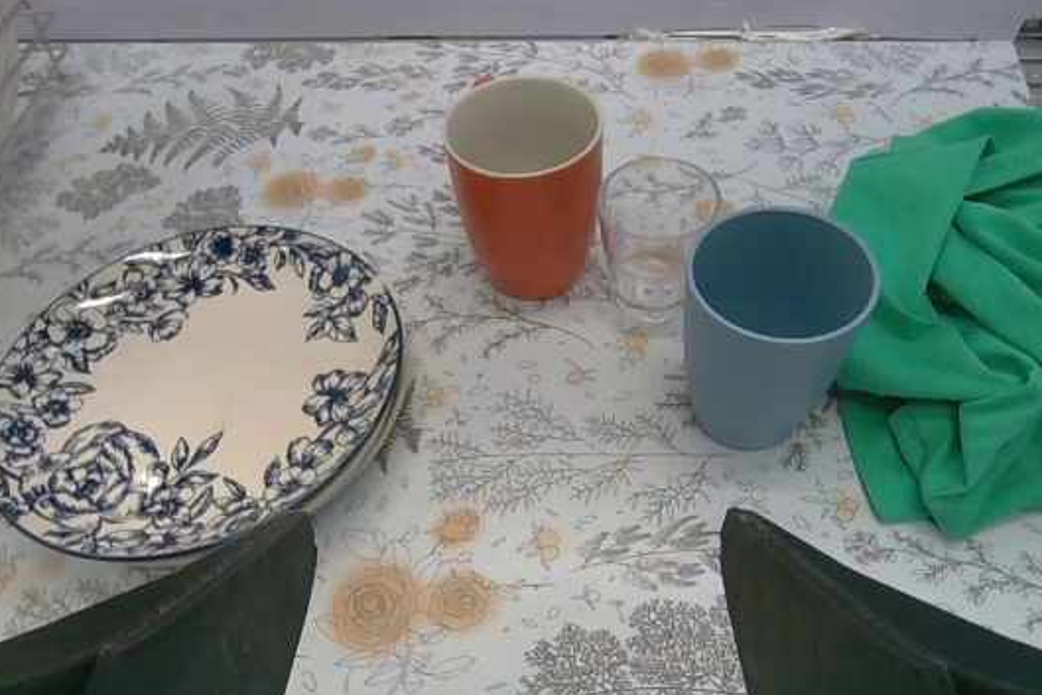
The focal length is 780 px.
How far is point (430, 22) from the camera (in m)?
0.64
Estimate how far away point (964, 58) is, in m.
0.55
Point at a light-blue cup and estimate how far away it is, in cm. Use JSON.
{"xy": [782, 282], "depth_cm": 36.1}
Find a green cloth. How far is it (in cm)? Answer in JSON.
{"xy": [997, 380], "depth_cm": 32.5}
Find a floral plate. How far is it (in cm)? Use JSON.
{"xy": [148, 430], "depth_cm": 39.1}
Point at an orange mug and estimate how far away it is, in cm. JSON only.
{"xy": [519, 134], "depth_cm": 42.4}
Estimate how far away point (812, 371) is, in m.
0.32
